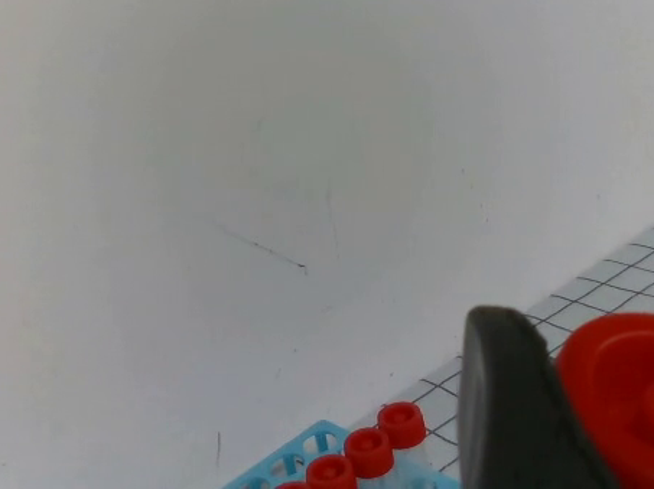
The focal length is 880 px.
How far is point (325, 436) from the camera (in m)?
0.646
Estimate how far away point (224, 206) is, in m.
0.635
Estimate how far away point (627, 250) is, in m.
0.963
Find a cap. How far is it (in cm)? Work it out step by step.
Location: (400, 420)
Edge pixels: (396, 402), (407, 447)
Span in pixels = sqrt((407 - 396)**2 + (447 - 402)**2) = 46 px
Actual span ~ 2.9 cm
Depth = focal length * actual span / span in pixels = 880 * 2.9 / 46 = 55.5 cm
